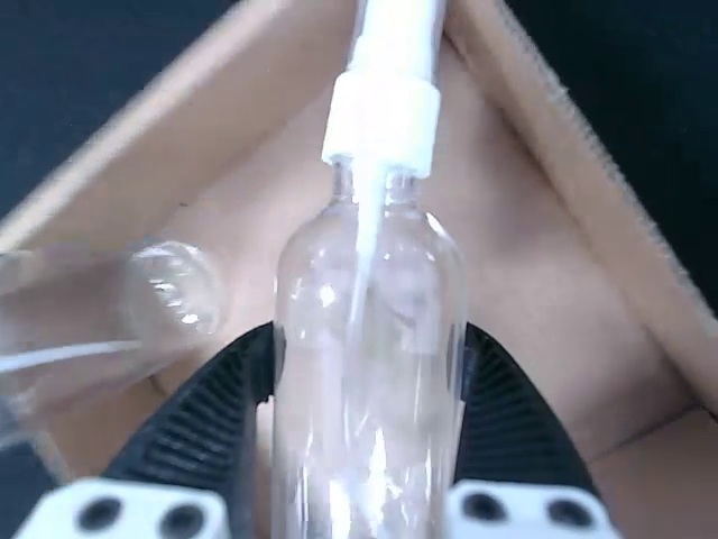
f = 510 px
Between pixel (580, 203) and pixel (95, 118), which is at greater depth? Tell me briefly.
As for pixel (580, 203) and pixel (95, 118), the farther away is pixel (95, 118).
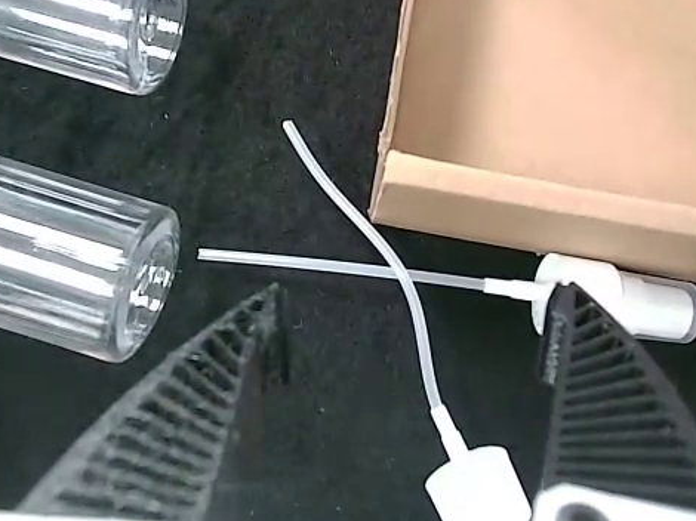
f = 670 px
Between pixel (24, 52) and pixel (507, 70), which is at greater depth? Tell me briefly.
As for pixel (24, 52) and pixel (507, 70), the farther away is pixel (507, 70).
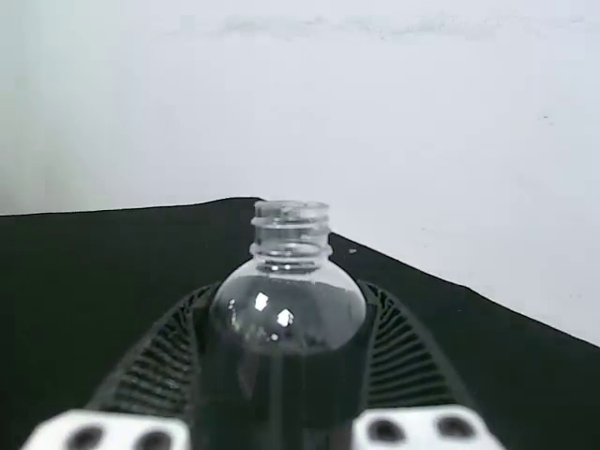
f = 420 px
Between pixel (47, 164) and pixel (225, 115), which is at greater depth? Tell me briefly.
As for pixel (47, 164) and pixel (225, 115), the farther away is pixel (47, 164).
